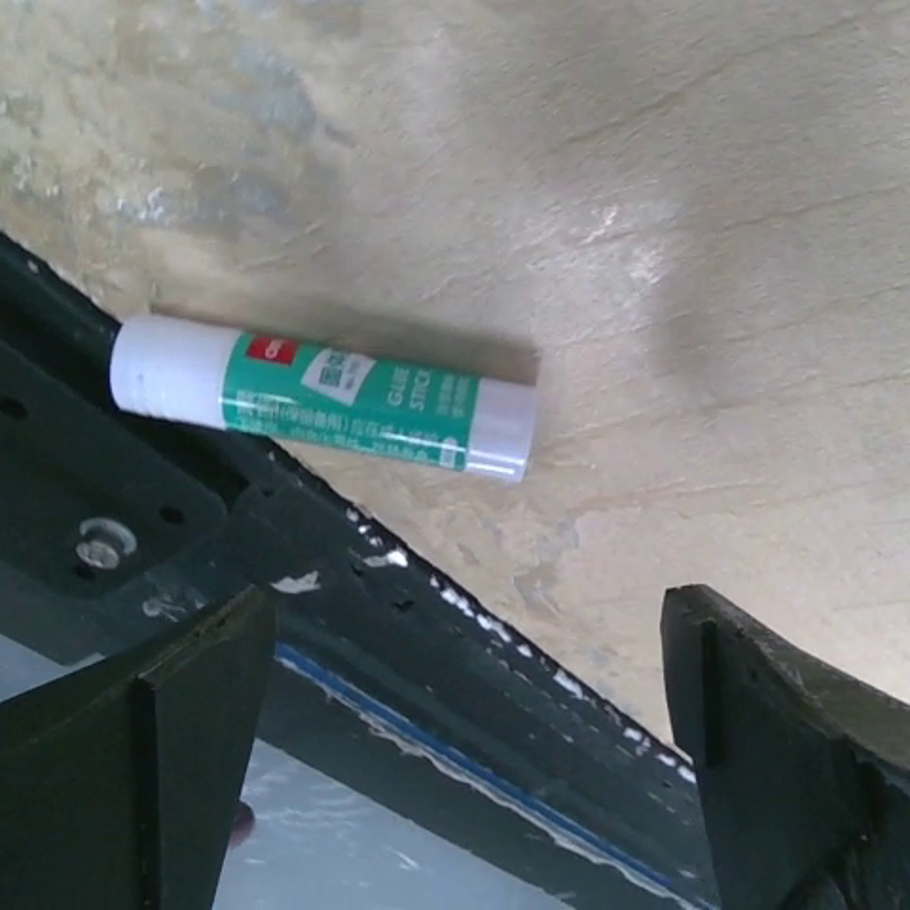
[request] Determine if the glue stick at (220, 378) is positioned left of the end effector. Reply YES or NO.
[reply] YES
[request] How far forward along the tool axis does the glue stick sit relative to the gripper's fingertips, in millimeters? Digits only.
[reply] 33
